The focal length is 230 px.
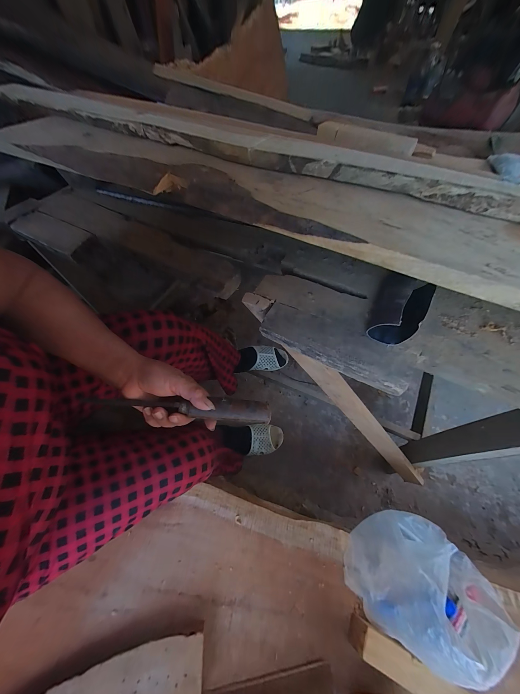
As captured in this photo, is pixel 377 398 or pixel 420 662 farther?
pixel 377 398

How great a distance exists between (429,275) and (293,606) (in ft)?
1.710

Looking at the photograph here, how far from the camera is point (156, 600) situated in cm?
35.2

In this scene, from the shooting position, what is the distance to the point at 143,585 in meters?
0.359

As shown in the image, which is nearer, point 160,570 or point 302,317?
point 302,317

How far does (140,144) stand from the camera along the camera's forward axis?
406mm

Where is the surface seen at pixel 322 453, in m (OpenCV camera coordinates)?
(0.214, 0.364, 0.777)

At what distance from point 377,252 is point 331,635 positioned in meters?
0.561

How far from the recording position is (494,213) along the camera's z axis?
24.0cm

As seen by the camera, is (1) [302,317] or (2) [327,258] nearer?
(1) [302,317]

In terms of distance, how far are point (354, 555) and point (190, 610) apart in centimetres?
28.6

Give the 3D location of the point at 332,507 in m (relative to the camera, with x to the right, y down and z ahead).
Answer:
(0.227, 0.503, 0.715)

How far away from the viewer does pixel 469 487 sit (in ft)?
2.394

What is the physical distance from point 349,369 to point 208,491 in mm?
362

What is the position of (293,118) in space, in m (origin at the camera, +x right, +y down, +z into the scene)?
(0.066, -0.450, 0.449)

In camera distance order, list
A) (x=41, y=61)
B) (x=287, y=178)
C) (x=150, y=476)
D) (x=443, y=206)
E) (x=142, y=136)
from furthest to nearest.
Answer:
(x=41, y=61)
(x=142, y=136)
(x=150, y=476)
(x=287, y=178)
(x=443, y=206)

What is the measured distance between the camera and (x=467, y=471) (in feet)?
2.456

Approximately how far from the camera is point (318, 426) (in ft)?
2.721

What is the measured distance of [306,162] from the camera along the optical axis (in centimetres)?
28.6

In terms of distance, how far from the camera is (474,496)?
0.716m

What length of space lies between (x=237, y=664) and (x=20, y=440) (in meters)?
0.437

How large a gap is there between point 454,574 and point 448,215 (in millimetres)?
603

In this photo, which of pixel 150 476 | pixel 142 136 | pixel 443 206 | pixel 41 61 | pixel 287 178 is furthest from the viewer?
pixel 41 61
